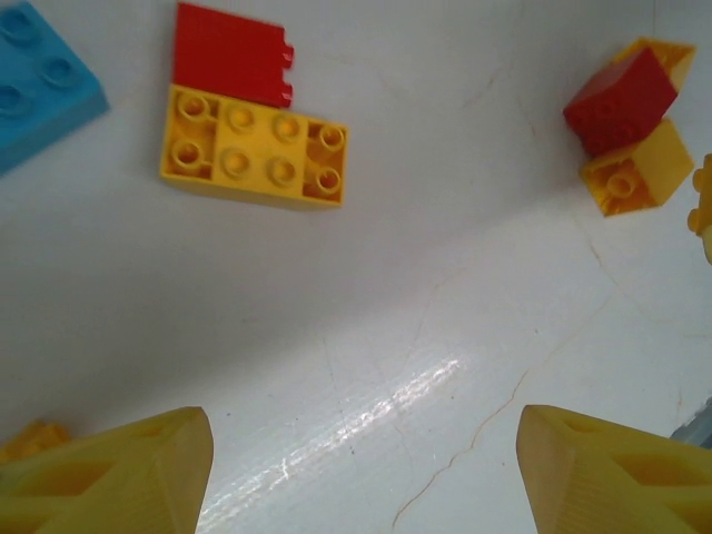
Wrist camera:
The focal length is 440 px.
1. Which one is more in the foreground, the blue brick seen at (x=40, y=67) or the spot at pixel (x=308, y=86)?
The blue brick seen at (x=40, y=67)
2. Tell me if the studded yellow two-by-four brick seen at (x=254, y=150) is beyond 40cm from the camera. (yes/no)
No
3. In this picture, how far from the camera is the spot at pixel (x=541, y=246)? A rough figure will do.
Approx. 22cm
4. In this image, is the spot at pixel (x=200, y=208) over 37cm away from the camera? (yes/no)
No
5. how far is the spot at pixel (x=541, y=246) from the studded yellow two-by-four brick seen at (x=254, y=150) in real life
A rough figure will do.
Approx. 15cm
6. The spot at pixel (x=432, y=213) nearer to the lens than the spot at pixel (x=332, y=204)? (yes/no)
No
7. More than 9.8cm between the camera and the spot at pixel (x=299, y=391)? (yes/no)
Yes
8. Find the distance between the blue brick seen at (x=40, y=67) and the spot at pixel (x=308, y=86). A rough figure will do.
Approx. 9cm
